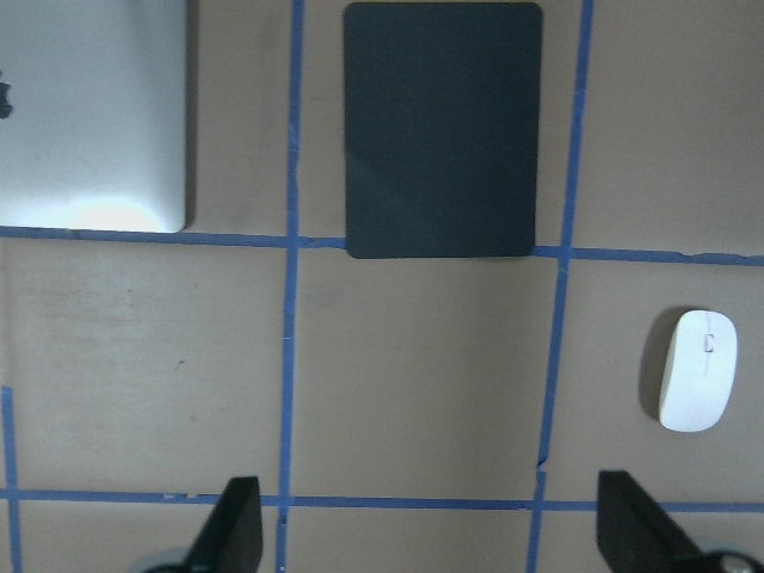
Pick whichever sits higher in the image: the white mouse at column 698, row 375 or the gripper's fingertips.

the white mouse at column 698, row 375

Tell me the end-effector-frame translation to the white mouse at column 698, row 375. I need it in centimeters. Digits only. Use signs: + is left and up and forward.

(-26.6, -5.8, 32.8)

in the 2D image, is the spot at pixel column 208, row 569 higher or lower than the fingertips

lower

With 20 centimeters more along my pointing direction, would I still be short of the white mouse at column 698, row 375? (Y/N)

Y

